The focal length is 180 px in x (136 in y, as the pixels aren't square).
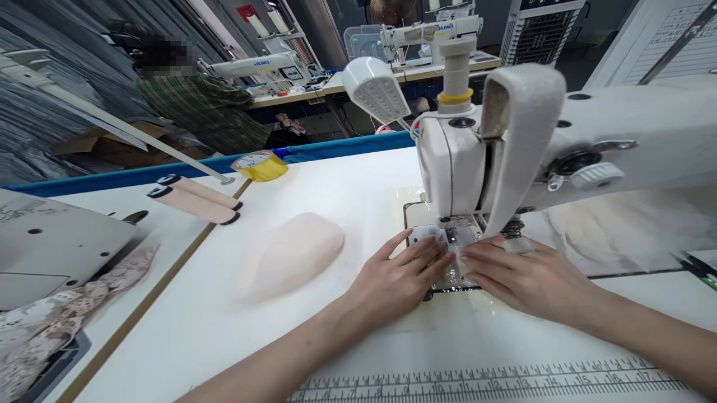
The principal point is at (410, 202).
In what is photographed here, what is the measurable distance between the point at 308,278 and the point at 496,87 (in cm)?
30.9

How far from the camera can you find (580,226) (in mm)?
236

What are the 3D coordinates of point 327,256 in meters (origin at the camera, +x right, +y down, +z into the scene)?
(-0.118, 0.101, 0.254)

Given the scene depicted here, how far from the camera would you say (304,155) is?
0.59 metres

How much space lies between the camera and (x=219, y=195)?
35.5 centimetres

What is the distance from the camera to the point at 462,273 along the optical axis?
0.23 meters

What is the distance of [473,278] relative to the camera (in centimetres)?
21.1

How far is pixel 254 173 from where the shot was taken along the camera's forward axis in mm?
430

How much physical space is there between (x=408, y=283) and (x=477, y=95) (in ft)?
0.72

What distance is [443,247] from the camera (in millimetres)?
255

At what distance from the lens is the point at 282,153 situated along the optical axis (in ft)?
1.83

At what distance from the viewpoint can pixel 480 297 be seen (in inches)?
8.30

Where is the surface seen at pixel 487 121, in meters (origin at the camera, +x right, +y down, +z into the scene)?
(0.031, -0.043, 0.073)

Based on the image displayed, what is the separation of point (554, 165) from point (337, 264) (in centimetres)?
29.0

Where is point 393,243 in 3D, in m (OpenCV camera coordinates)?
(-0.021, 0.067, 0.216)
